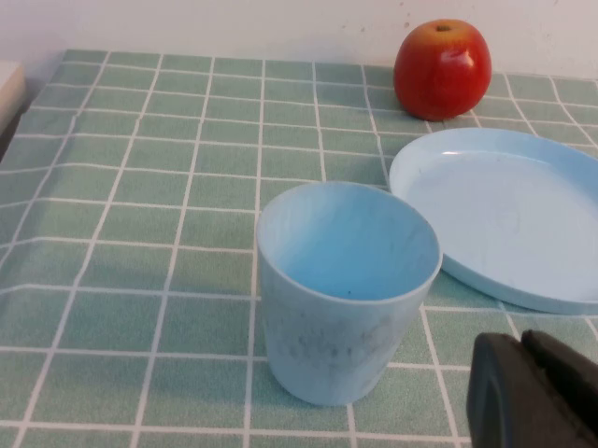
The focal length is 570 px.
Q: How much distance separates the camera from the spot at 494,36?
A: 58.5 cm
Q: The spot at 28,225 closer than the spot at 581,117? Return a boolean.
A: True
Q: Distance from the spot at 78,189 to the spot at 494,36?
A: 43.2 cm
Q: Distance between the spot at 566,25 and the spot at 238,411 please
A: 51.6 cm
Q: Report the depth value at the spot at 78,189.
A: 40.7 cm
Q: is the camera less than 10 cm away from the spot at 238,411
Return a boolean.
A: False
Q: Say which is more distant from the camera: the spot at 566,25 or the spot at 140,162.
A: The spot at 566,25
